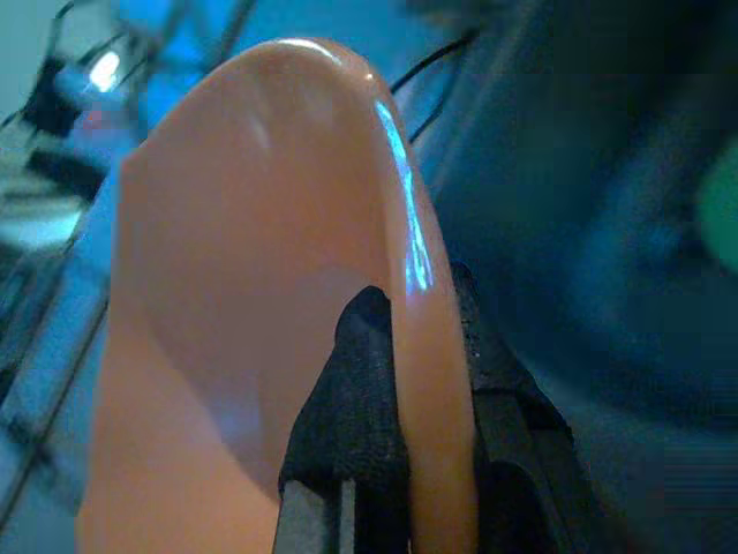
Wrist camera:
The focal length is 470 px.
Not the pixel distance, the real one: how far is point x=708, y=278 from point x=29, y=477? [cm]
67.5 cm
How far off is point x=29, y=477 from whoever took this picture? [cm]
50.4 cm
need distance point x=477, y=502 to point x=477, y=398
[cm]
1.3 cm
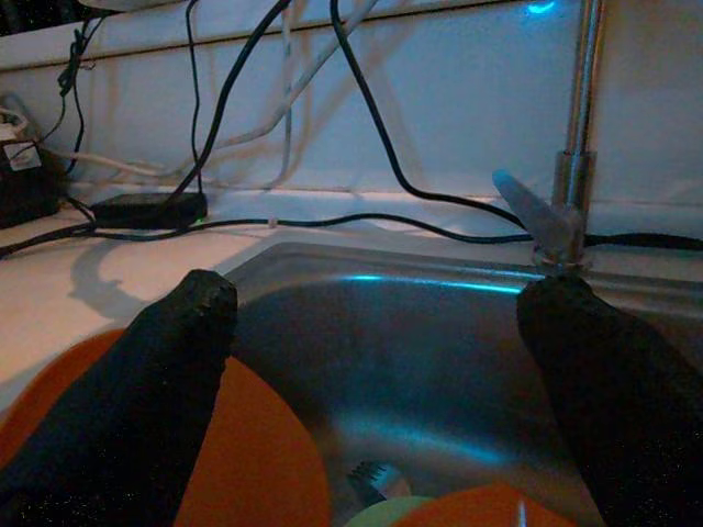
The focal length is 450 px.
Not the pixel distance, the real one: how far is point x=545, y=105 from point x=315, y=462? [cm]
34.9 cm
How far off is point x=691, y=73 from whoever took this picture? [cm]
31.5 cm
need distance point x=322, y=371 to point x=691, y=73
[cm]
37.0 cm
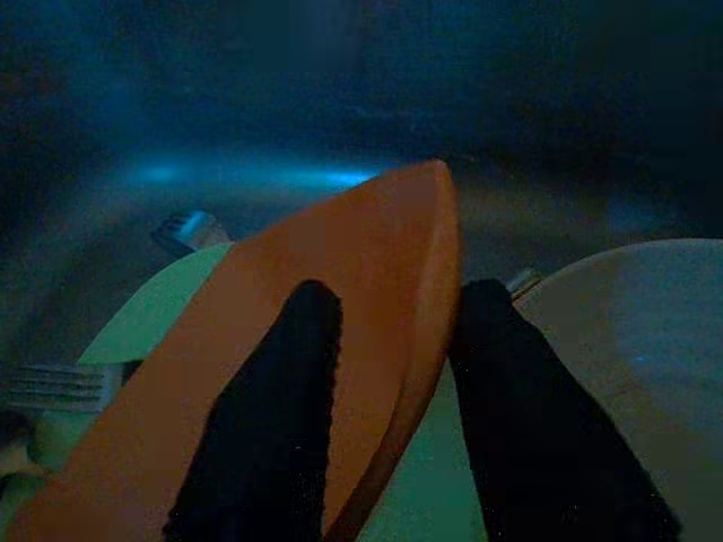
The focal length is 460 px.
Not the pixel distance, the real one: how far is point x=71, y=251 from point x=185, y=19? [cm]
16.4 cm
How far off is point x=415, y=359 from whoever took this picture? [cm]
8.3 cm
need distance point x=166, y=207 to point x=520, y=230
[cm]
23.7 cm
